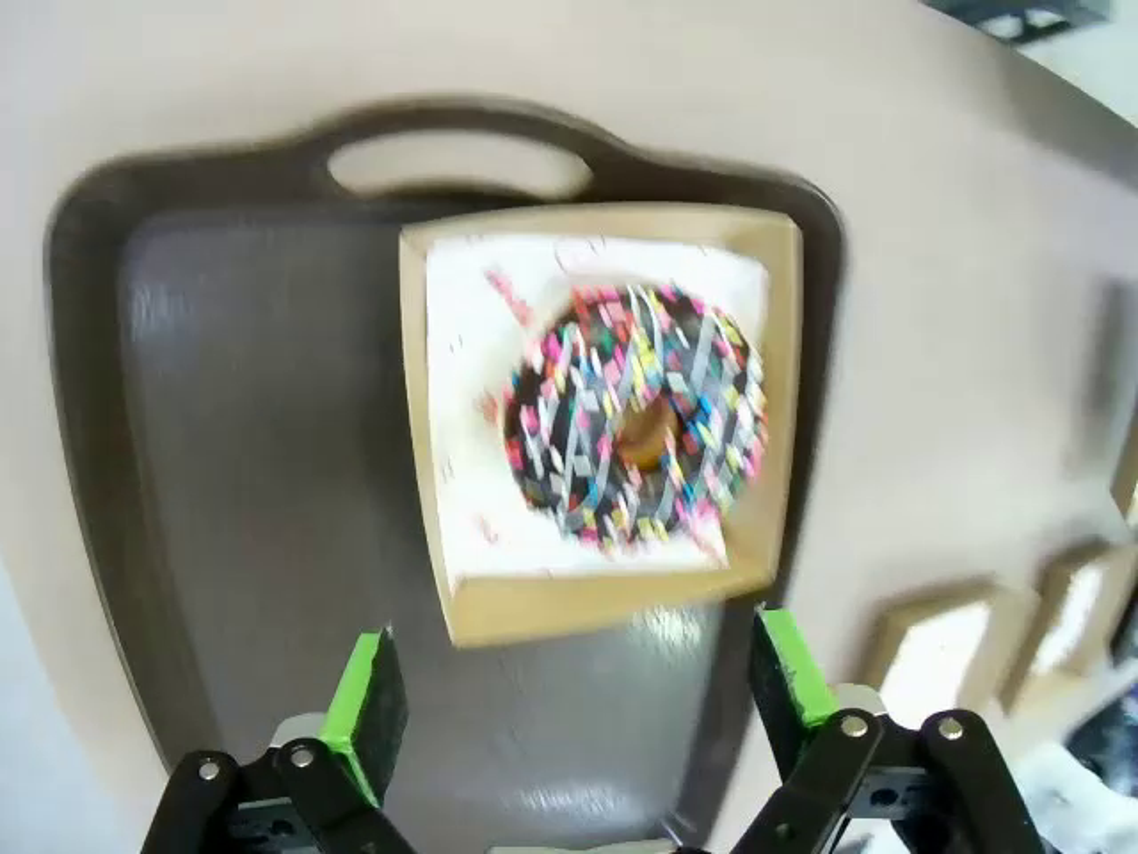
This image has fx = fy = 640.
Question: Any idea how wide the donut is?
Answer: around 0.088 m

Question: I'd like to know the distance between the donut at (x=633, y=413) and the tray at (x=223, y=283).
Answer: around 0.148 m

Question: Tell me the distance from the camera to the tray at (x=223, y=283).
Answer: around 0.197 m

Question: Need depth of the donut from the camera.
Answer: around 0.203 m

